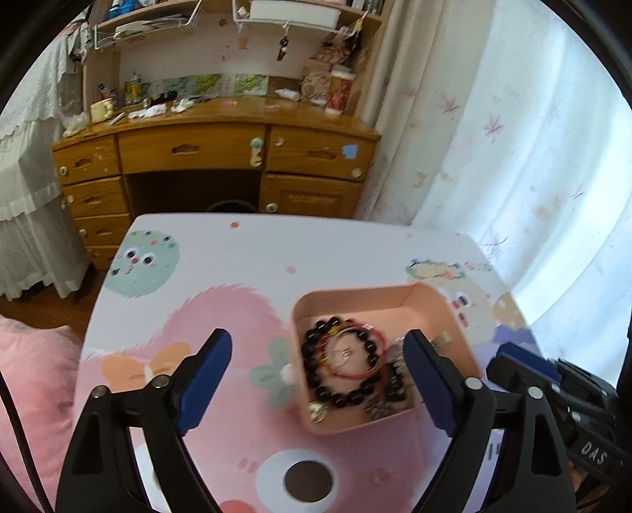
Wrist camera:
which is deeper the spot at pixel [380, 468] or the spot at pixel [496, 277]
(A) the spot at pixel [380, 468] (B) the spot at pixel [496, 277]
B
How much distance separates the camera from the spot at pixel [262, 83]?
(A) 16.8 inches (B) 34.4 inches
B
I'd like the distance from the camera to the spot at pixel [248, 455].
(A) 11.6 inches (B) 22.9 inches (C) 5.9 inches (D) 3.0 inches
C
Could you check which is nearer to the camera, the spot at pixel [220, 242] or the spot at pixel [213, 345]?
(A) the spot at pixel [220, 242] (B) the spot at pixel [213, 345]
B
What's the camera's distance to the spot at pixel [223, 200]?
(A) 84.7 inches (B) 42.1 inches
B
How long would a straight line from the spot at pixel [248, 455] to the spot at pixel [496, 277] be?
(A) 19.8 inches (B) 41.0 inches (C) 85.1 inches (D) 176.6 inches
A
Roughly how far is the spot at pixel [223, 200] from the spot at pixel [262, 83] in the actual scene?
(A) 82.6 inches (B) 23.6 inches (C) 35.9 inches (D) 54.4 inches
B
